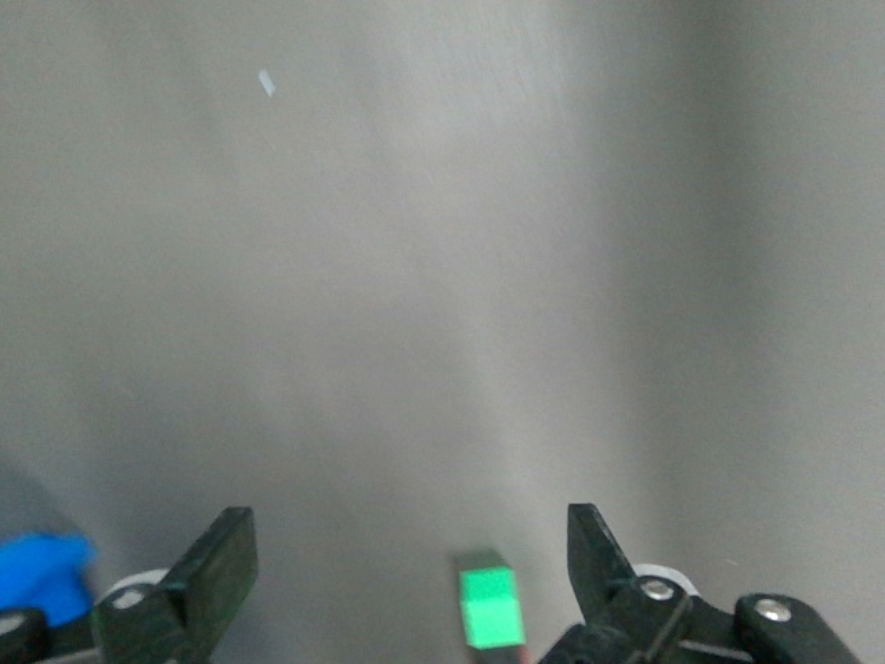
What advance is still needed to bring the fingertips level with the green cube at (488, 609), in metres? approx. 0.194 metres
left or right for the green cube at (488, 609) right
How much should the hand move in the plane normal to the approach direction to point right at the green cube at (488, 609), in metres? right: 0.039 metres, then down: 0.144 metres
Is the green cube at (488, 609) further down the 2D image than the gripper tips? yes
